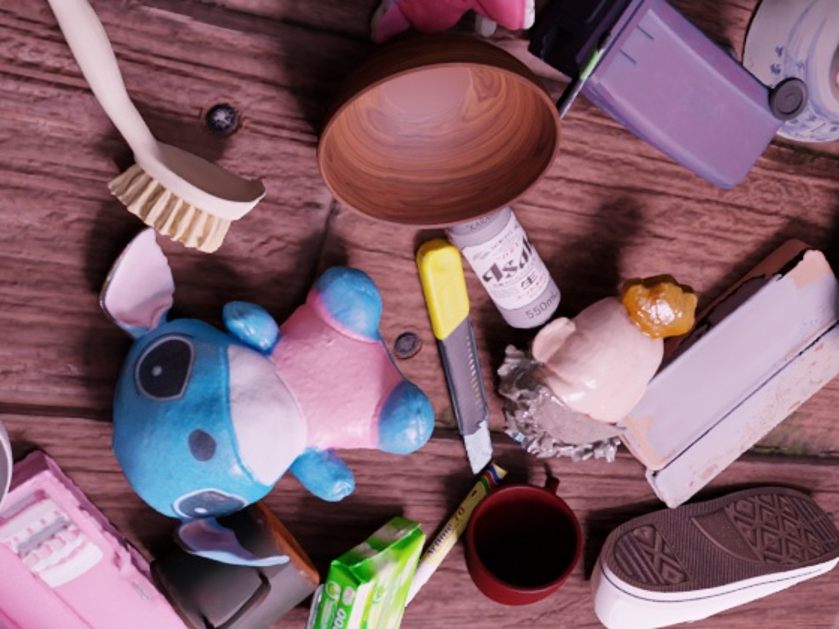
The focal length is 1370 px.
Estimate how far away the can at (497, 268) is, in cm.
94.1
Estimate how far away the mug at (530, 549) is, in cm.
105.9
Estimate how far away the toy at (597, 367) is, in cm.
99.3
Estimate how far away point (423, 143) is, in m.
0.81
